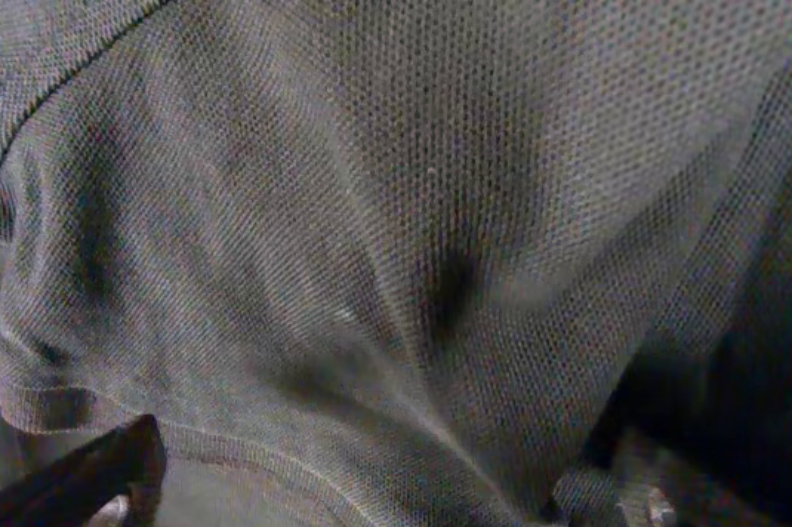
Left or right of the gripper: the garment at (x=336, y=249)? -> Left.
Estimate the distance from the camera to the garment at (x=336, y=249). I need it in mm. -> About 90 millimetres.
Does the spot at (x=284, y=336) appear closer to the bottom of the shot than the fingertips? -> No.
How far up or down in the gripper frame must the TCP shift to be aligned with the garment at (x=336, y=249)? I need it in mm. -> Up: 36 millimetres.
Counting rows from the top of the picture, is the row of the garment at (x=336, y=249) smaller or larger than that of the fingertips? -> Smaller.
